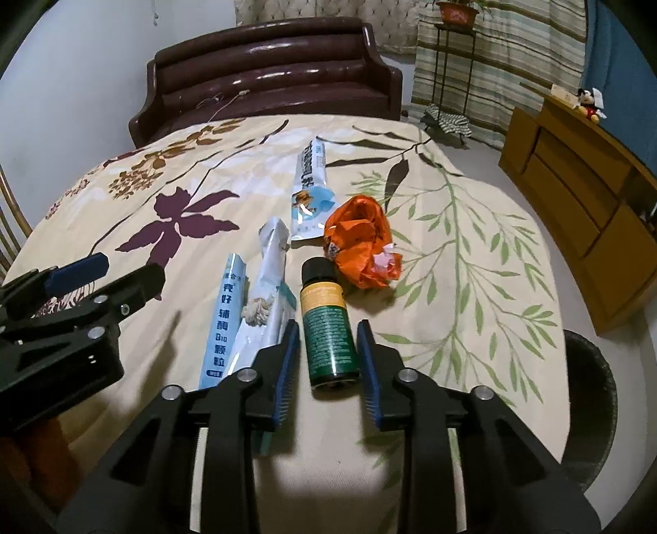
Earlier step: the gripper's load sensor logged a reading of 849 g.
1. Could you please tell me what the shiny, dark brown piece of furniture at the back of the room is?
A sofa
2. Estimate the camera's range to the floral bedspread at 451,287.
Maybe 5.8 inches.
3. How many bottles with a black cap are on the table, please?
One
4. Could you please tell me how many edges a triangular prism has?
Nine edges
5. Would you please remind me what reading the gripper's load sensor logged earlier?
The gripper's load sensor logged a reading of 849 g.
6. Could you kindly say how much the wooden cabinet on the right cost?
I can't tell from the photo
